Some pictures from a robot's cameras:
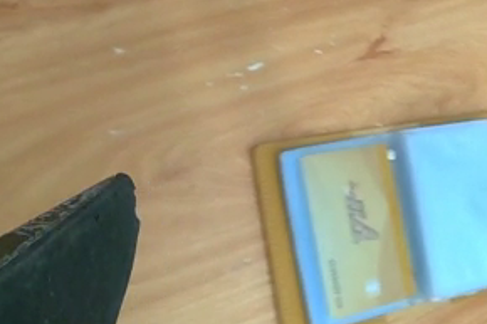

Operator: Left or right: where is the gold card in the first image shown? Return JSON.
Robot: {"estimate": "right"}
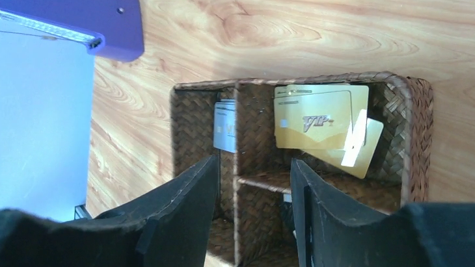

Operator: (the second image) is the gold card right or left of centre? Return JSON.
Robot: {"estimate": "right"}
